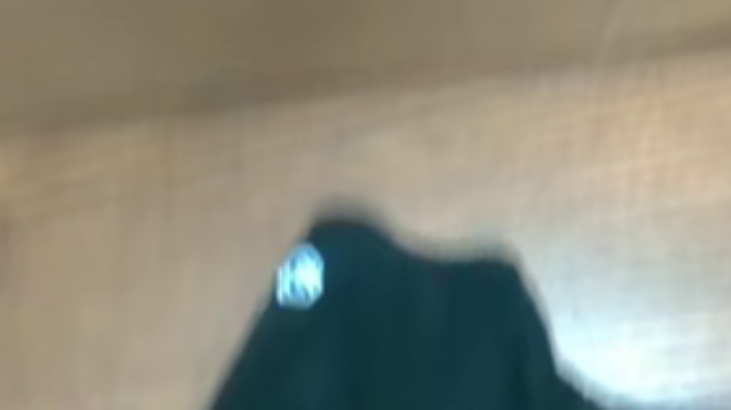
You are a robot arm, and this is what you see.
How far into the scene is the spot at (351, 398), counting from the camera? About 13.9 inches
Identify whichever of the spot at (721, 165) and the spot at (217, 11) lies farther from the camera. The spot at (721, 165)
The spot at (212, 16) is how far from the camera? About 13.1 inches
